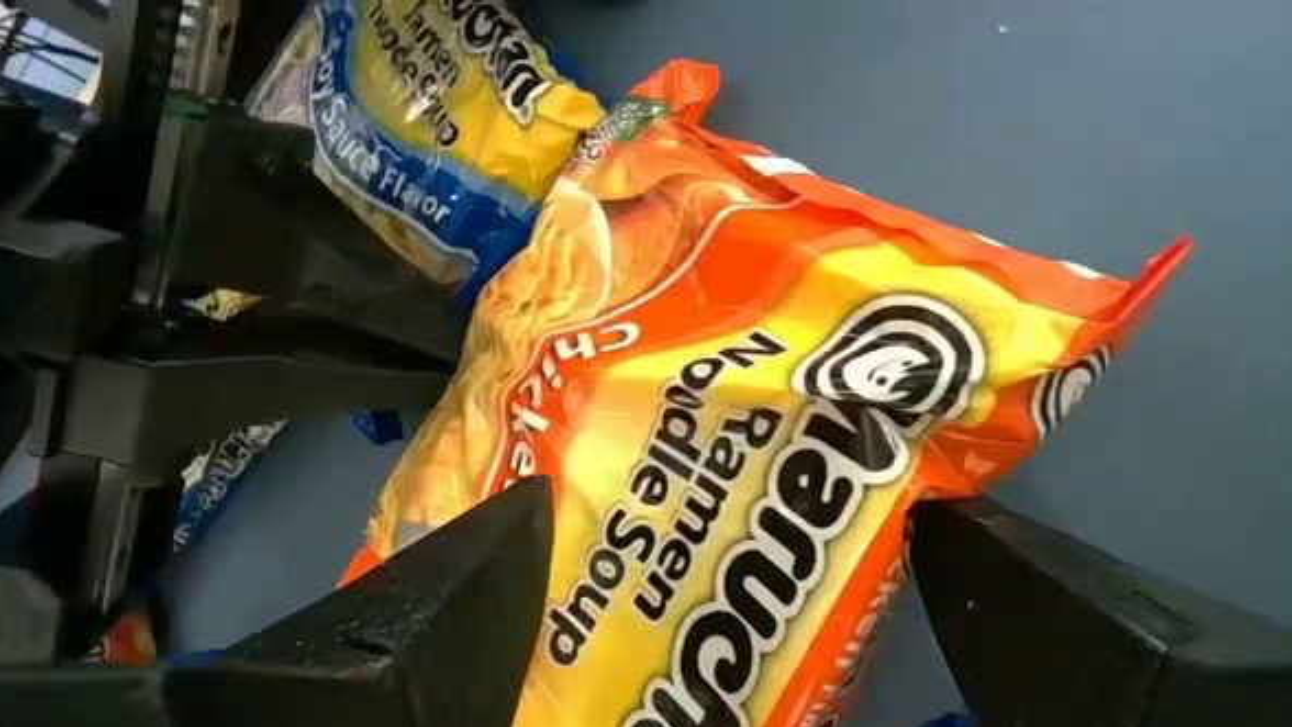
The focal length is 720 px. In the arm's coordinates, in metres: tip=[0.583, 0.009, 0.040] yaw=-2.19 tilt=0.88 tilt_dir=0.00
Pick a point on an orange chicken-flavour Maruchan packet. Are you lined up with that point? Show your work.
Orange chicken-flavour Maruchan packet: pixel (774, 359)
Where the gripper would land if lowered vertically: (749, 514)
Error right in the image ≈ 0.014 m
Error up in the image ≈ 0.017 m
Image right, in the arm's axes = (cos(yaw), sin(yaw)) = (cos(-2.19), sin(-2.19)) = (-0.580, -0.814)
Image up, in the arm's axes = (-sin(yaw), cos(yaw)) = (0.814, -0.580)
Move = error right * image right + error up * image up = 0.014 * (-0.580, -0.814) + 0.017 * (0.814, -0.580) = (0.006, -0.021) m
Goal = tip + move = (0.583, 0.009) + (0.006, -0.021) = (0.589, -0.012) m
Length of the move = sqrt(0.006^2 + (-0.021)^2) = 0.022 m
Lined up (within 0.02 m)? 0.022 >= 0.02, so no
